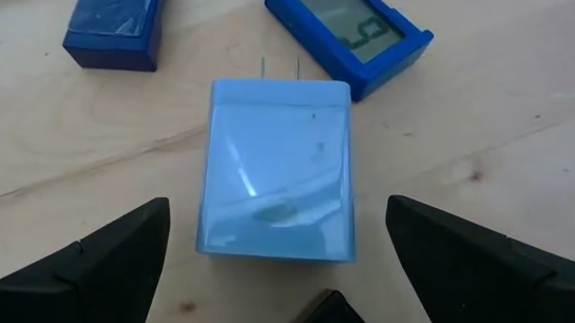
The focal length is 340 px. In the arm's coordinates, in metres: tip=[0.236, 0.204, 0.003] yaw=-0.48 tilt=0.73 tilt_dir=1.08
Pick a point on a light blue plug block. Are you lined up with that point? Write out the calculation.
Light blue plug block: at (276, 170)
Spot straight below the gripper: (277, 207)
Gap right in the picture ≈ -0.001 m
Gap up in the picture ≈ 0.010 m
Picture right, in the arm's axes = (cos(yaw), sin(yaw)) = (cos(-0.48), sin(-0.48)) = (0.887, -0.462)
Picture up, in the arm's axes = (-sin(yaw), cos(yaw)) = (0.462, 0.887)
Move = gap right · picture right + gap up · picture up = -0.001 · (0.887, -0.462) + 0.010 · (0.462, 0.887) = (0.004, 0.009) m
New position = tip + move = (0.236, 0.204) + (0.004, 0.009) = (0.240, 0.213) m
Distance to move = √(0.004² + 0.009²) = 0.010 m
Lined up (within 0.02 m)? 0.010 < 0.02, so yes
